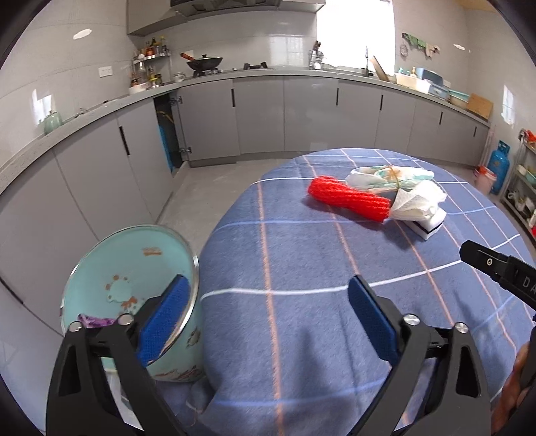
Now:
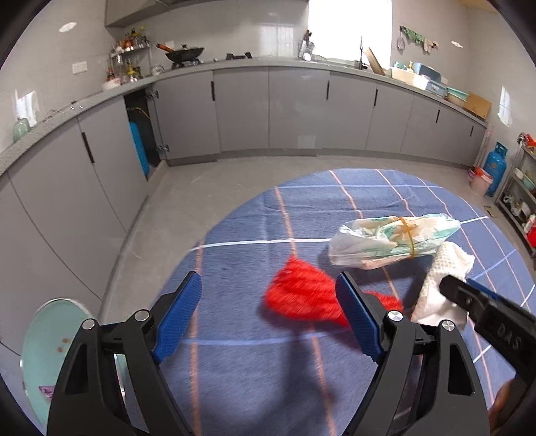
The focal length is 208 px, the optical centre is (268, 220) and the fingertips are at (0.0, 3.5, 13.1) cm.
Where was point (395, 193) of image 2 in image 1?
[386, 162]
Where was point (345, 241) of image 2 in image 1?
[355, 178]
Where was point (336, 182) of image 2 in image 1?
[343, 154]
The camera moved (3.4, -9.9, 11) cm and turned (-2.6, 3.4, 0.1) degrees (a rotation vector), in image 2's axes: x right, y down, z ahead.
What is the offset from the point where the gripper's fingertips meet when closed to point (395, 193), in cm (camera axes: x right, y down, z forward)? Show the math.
In image 1: (386, 162)
Lens distortion: too large to triangulate
Depth: about 26.6 cm
Right of the camera: about 19.0 cm
Down from the camera: about -4.0 cm
Offset = (right, down, depth) - fingertips = (19.0, -4.0, 26.6) - (0.0, 3.5, 13.1) = (19.0, -7.5, 13.5) cm
Between the fingers? no
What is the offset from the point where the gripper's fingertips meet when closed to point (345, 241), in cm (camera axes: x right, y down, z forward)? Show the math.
In image 1: (355, 178)
Lens distortion: too large to triangulate
Depth: about 17.6 cm
Right of the camera: about 6.9 cm
Down from the camera: about 1.9 cm
Offset = (right, down, depth) - fingertips = (6.9, 1.9, 17.6) - (0.0, 3.5, 13.1) = (6.9, -1.6, 4.5) cm
Between the fingers? no
